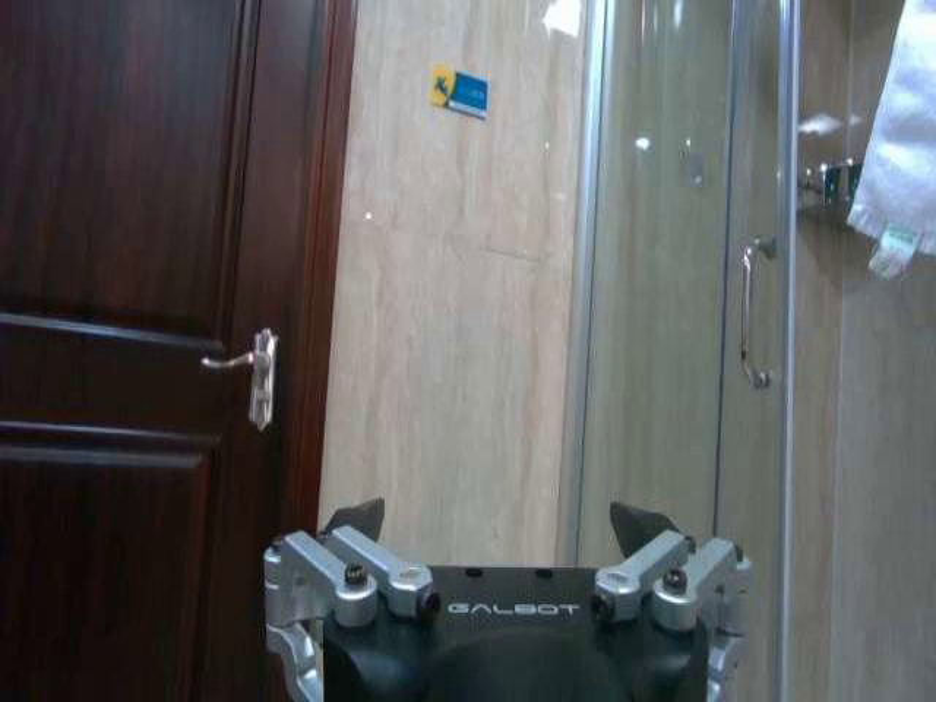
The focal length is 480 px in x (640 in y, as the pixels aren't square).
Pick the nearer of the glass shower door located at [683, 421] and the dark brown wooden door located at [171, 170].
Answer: The glass shower door
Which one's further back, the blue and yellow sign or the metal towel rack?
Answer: The metal towel rack
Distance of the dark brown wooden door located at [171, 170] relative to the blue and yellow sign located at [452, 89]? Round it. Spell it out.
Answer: Fifty-seven centimetres
